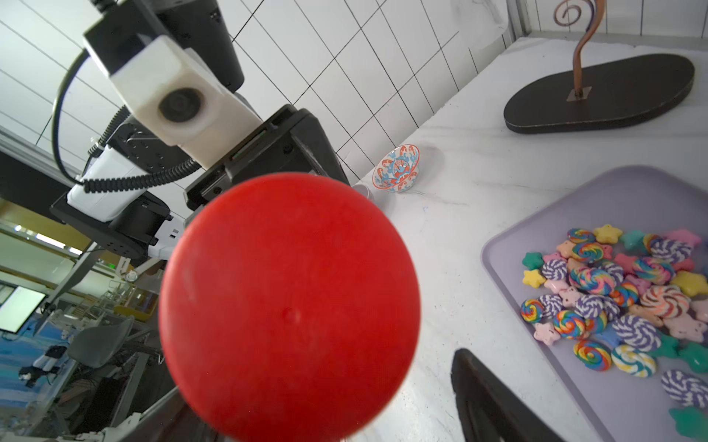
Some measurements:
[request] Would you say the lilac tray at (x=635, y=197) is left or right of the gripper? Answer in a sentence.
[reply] Measured against the claw, the lilac tray at (x=635, y=197) lies right.
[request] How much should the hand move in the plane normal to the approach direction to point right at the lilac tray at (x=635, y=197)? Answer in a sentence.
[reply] In the gripper's own frame, pointing the fingers straight at the lilac tray at (x=635, y=197) calls for a shift of 0.355 meters to the right and 0.023 meters down.
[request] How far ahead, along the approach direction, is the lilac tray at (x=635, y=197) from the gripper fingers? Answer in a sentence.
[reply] The forward distance from the fingertips along the approach axis to the lilac tray at (x=635, y=197) is 0.223 meters.
